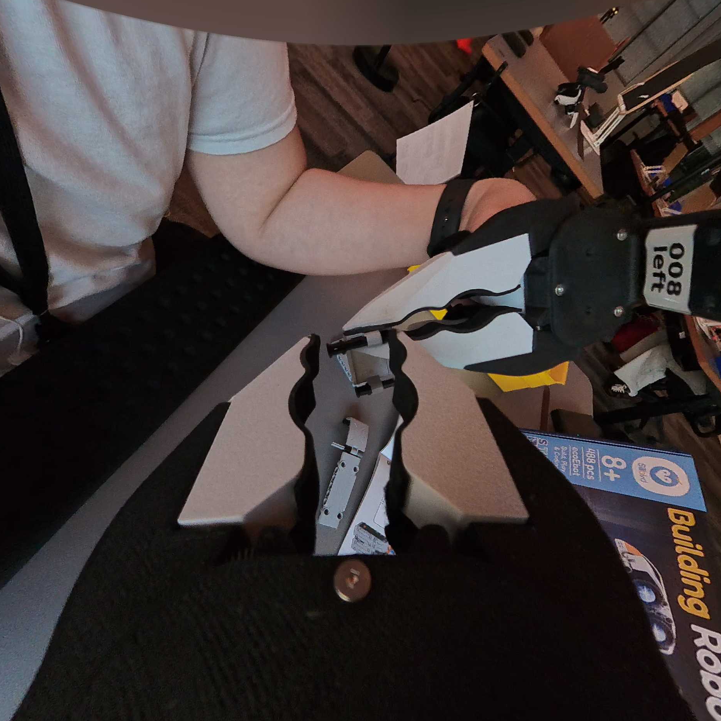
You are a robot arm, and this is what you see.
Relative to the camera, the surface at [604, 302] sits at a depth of 6.8 inches.
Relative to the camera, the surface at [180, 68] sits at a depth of 7.7 inches.
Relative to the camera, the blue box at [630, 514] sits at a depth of 12.6 inches.
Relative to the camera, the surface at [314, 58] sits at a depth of 78.7 inches.
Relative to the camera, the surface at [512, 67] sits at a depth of 48.9 inches.
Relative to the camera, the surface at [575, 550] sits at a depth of 2.3 inches.
